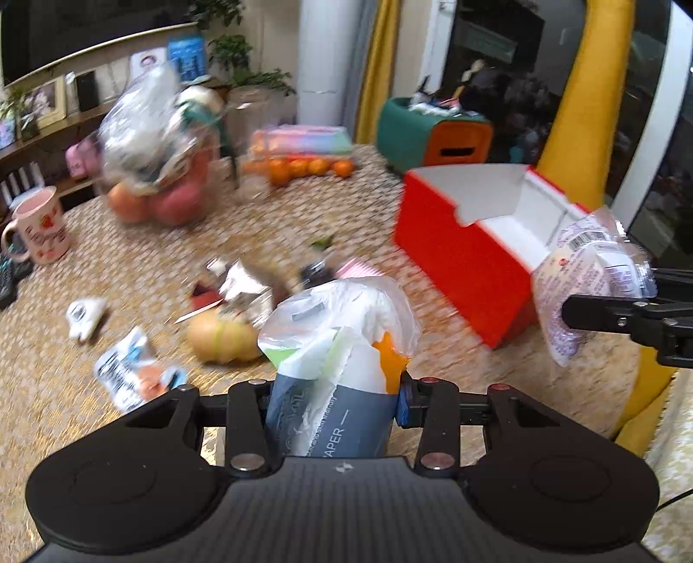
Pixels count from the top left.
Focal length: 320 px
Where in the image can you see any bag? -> (580, 277)
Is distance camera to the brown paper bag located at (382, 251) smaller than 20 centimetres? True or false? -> not in this picture
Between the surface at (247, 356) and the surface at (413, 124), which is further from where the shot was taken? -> the surface at (413, 124)
